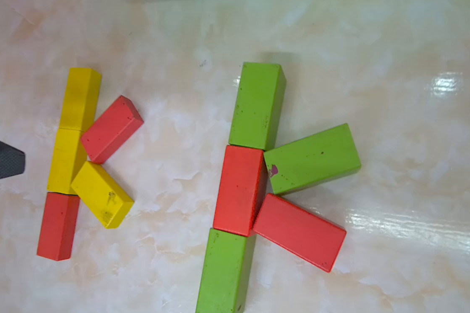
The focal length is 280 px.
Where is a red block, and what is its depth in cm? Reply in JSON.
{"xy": [299, 232], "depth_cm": 19.1}
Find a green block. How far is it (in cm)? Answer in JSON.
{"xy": [312, 159], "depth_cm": 19.1}
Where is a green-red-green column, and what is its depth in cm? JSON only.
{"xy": [240, 188], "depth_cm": 20.4}
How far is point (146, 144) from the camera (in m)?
0.27
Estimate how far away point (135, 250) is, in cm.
25.9
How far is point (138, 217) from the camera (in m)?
0.26
